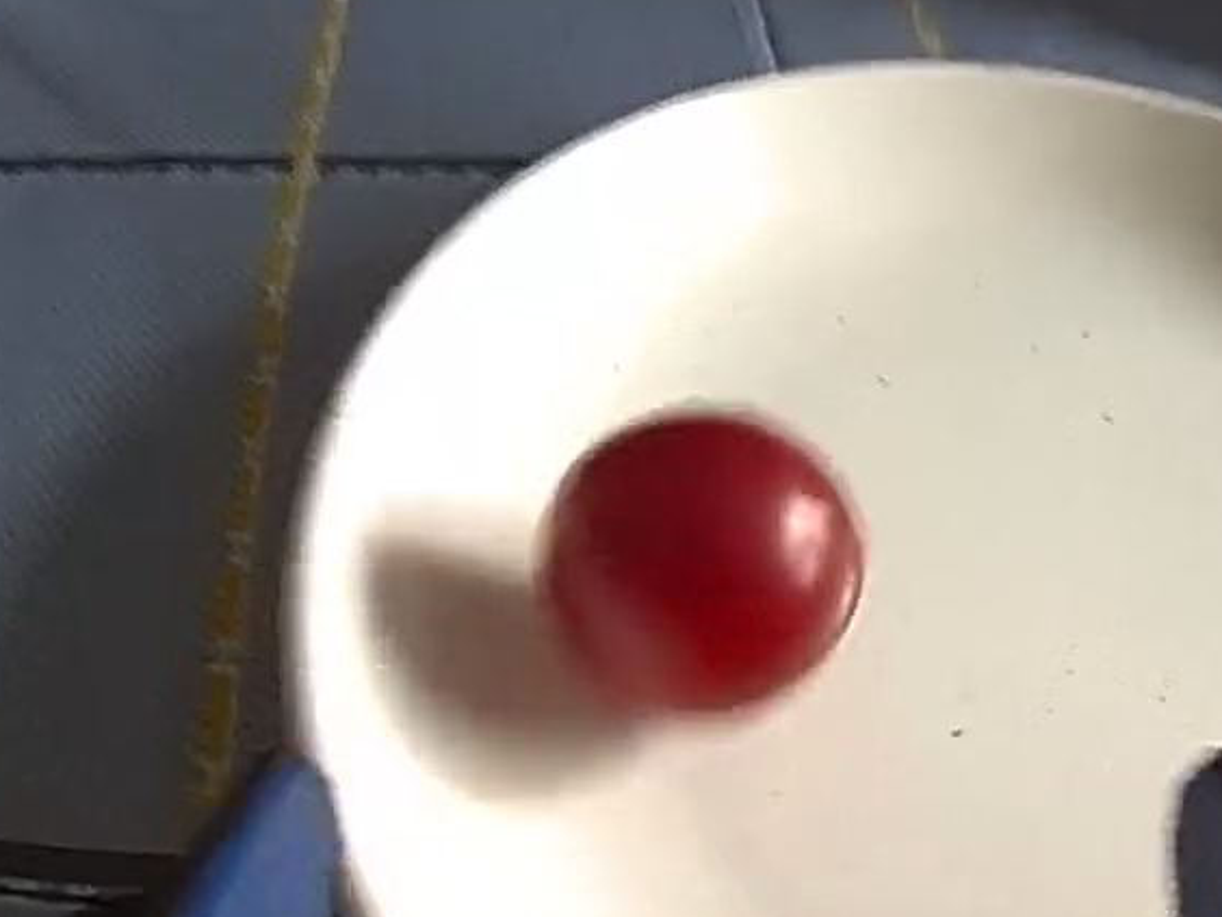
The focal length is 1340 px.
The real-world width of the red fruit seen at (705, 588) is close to 4 cm.
